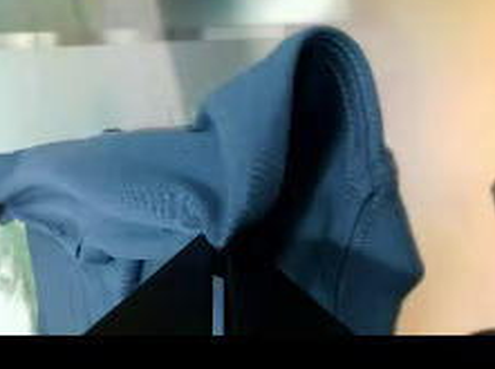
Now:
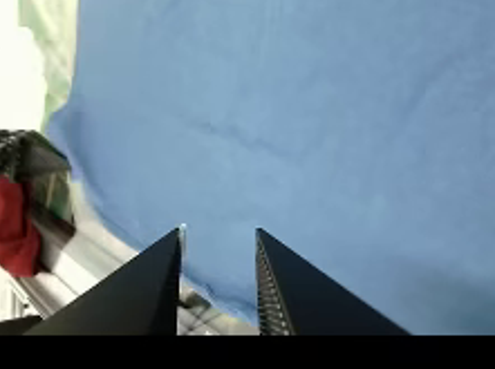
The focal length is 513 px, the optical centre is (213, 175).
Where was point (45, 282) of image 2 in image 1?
out of view
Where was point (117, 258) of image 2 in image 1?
out of view
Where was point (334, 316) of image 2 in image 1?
on the gripper
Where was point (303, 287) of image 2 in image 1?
on the gripper
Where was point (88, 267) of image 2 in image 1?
out of view
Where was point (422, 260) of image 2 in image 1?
out of view
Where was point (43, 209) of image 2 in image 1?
out of view
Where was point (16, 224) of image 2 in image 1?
out of view
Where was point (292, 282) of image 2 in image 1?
on the gripper
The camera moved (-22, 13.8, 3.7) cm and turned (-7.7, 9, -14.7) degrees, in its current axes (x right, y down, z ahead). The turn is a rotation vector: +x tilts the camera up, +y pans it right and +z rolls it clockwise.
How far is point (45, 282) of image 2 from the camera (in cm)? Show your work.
Same point in image 1: out of view, so can't triangulate
Depth by eye ≈ 83.6 cm
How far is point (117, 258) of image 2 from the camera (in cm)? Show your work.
Same point in image 1: out of view, so can't triangulate
Depth by eye ≈ 66.5 cm
